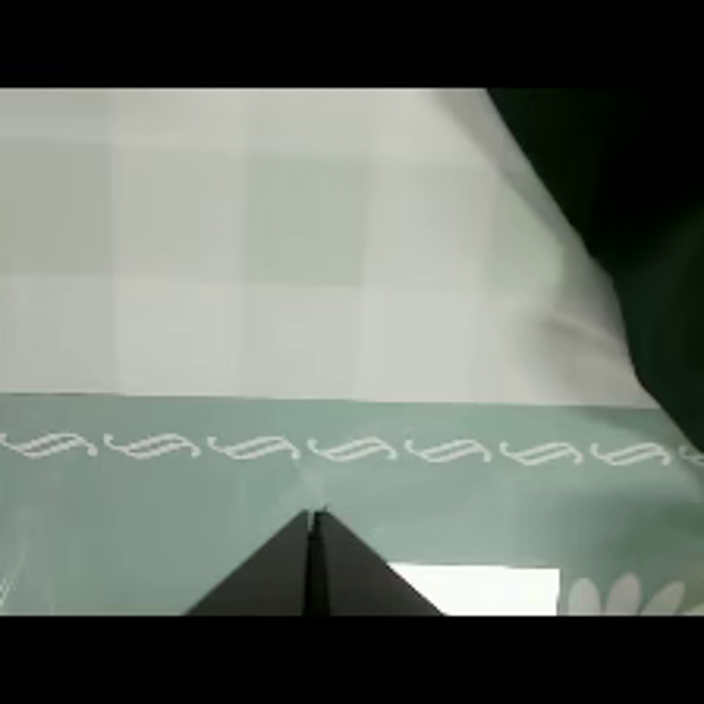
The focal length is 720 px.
Find the distance between point x=488, y=564 and the camera. I need it in centimeters.
=> Roughly 30.5 cm.
depth of point x=504, y=265
I need it in centimeters.
=> Roughly 25.7 cm.
nearer the camera? point x=33, y=290 or point x=545, y=567
=> Point x=33, y=290.
Estimate, in the real 3D scene, the distance from point x=504, y=265 to point x=517, y=221. I need it in centimeters.
=> Roughly 1.6 cm.
How far off is point x=488, y=564 from point x=545, y=567 in centimeters?
=> Roughly 2.6 cm.
Tell me the distance from the camera to point x=517, y=221. I need it in centimeters.
=> Roughly 25.2 cm.
If I'm looking through this camera, how far away is point x=473, y=193 in centimeters?
=> Roughly 24.6 cm.
